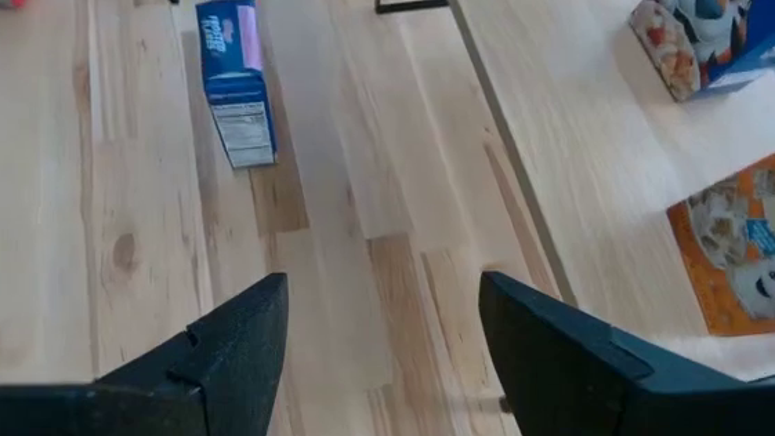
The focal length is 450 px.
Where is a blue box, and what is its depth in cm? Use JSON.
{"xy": [235, 88], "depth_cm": 29.5}
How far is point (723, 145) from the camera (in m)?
0.27
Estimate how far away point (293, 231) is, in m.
0.39
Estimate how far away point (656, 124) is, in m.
0.27
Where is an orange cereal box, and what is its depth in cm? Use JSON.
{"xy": [727, 218], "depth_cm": 21.4}
